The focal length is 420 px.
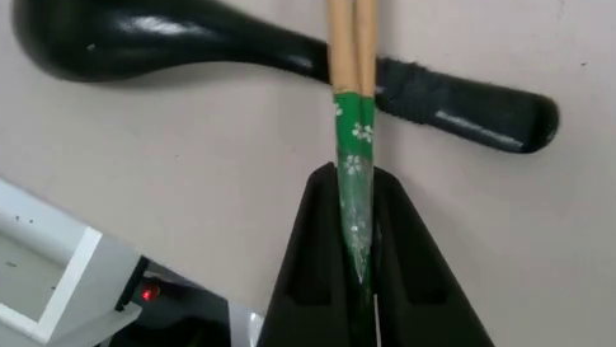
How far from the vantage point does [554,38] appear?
14.2cm

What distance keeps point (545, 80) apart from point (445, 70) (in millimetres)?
35

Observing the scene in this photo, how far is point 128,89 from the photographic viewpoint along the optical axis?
0.468 ft

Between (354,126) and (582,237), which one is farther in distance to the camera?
(582,237)

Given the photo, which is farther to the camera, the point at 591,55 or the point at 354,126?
the point at 591,55

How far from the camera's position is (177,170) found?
141 mm

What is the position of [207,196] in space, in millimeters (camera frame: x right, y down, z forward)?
(-34, 8, 140)

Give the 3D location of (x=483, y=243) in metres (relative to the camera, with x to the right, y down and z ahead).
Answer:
(0.059, 0.024, 0.138)

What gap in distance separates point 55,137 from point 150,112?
0.109 feet

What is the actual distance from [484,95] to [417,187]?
3.6cm

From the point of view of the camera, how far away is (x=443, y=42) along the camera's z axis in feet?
0.47

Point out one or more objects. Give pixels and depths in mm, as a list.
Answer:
- black spoon (111, 26): 121 mm

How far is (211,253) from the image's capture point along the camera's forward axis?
139 millimetres

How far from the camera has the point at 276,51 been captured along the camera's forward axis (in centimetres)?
11.8

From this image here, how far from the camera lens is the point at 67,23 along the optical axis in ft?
0.40

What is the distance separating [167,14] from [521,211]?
12.7 cm

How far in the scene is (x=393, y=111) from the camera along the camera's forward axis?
0.13 meters
